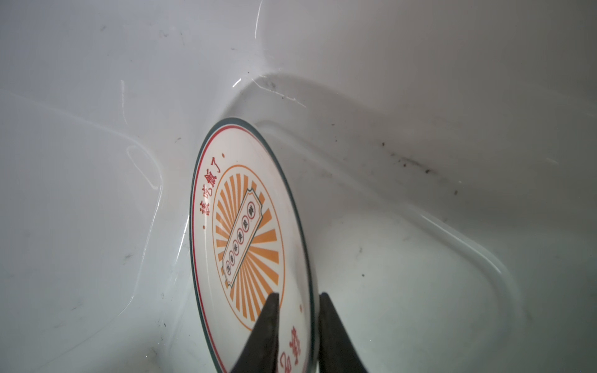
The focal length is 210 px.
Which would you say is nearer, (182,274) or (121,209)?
(121,209)

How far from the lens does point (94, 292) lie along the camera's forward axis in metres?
0.196

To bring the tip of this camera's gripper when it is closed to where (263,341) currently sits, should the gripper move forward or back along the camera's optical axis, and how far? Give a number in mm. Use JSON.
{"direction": "back", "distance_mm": 27}

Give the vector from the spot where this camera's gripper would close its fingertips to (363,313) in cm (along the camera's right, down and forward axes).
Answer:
(4.2, 2.5, 3.6)

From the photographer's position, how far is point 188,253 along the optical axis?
0.697ft

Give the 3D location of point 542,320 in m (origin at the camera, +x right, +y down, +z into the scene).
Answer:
(0.104, 0.055, 0.089)

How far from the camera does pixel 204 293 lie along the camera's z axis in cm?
19.3

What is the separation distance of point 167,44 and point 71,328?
25.0 centimetres

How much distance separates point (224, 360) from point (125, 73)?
0.678 ft

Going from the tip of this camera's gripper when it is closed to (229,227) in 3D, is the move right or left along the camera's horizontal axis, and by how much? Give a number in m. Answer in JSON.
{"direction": "left", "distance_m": 0.053}

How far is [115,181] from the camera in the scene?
0.173 m

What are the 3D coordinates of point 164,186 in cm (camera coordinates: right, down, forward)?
(-12.8, 0.3, 20.1)

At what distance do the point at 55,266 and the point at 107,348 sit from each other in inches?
4.80

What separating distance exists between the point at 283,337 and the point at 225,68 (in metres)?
0.162

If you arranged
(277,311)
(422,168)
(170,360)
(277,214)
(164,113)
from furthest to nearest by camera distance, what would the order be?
1. (170,360)
2. (164,113)
3. (277,214)
4. (422,168)
5. (277,311)

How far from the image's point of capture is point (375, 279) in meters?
0.126

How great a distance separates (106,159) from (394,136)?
8.10 inches

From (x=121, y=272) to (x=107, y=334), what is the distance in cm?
7.2

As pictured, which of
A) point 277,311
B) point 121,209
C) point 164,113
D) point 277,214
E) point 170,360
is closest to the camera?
point 277,311

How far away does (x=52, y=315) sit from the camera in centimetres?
17.8

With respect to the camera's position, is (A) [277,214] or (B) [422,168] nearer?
(B) [422,168]

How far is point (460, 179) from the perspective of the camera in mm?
104

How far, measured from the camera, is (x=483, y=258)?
100mm

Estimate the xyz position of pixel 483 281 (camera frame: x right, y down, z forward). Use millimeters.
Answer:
(89, 44, 100)

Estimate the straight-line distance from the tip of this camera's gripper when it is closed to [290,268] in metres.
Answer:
0.030

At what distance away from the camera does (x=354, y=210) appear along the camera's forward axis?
130 mm

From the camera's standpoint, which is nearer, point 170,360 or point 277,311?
point 277,311
